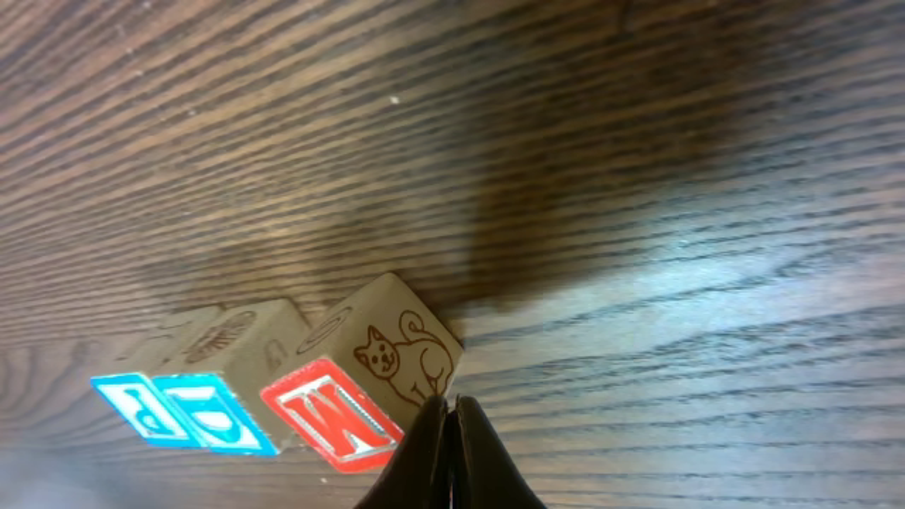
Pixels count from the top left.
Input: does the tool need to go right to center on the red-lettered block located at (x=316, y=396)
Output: No.
